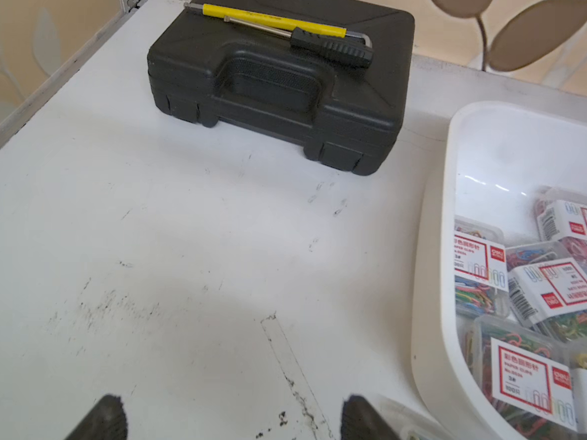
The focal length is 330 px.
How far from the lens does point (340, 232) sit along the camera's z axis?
0.29 metres

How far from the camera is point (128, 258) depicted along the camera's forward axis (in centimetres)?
24.3

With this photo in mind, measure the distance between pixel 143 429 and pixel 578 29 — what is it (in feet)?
1.93

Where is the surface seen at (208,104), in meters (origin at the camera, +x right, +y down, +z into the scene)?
(-0.082, -0.101, 0.305)

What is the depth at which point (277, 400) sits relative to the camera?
21.5cm

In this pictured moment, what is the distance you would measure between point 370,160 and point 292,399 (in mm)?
195

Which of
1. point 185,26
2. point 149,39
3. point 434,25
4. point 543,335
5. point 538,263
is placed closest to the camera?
point 543,335

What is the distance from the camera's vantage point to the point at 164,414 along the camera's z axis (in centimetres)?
19.5

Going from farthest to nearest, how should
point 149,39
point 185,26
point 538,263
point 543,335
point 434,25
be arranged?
point 434,25 → point 149,39 → point 185,26 → point 538,263 → point 543,335

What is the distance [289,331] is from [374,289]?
76mm

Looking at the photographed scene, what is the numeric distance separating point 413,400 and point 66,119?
1.242ft

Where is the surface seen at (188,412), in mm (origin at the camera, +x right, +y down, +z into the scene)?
(-66, 113, 199)

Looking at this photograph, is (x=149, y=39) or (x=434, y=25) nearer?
(x=149, y=39)

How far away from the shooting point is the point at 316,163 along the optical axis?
0.33 m

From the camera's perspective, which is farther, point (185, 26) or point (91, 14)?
point (91, 14)

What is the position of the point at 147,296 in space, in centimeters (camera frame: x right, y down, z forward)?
(-10.8, 5.3, 23.1)

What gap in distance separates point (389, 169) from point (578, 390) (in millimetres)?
197

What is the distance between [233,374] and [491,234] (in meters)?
0.22

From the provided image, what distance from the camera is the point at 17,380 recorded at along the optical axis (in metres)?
0.18

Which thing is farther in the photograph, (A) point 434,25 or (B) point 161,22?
(A) point 434,25

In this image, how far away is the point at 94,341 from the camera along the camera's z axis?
0.679 feet

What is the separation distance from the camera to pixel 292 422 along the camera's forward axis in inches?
8.26

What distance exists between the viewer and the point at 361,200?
12.52 inches
